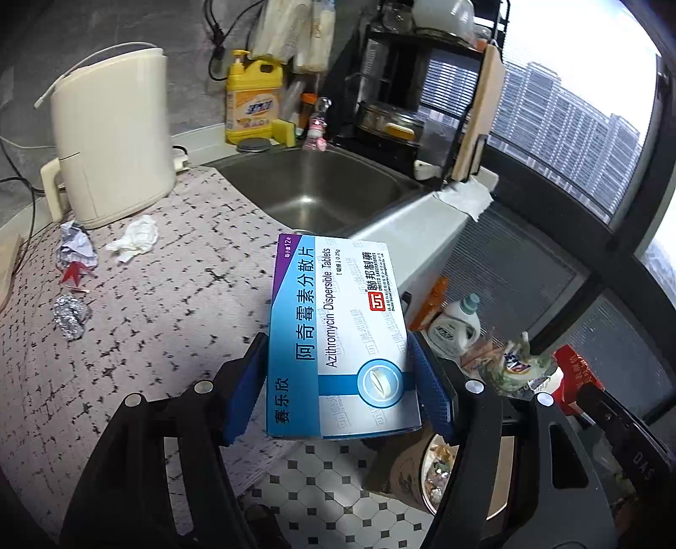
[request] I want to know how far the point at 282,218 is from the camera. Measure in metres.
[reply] 0.627 metres
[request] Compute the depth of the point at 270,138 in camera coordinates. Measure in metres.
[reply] 0.614 metres
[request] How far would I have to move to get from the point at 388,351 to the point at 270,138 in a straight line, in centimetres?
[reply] 66.6 centimetres
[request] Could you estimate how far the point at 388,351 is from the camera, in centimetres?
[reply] 11.1 centimetres
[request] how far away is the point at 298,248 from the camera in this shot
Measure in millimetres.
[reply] 136 millimetres
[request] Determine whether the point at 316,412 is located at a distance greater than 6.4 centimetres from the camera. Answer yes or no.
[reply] yes
